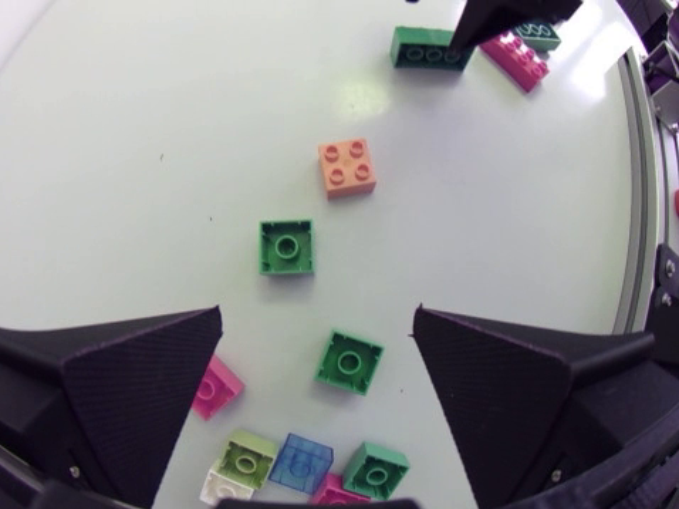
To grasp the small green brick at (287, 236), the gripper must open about 0.030 m.
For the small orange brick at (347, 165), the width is 0.030 m.
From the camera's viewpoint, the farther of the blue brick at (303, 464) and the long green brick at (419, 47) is the long green brick.
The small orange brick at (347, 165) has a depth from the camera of 0.195 m.
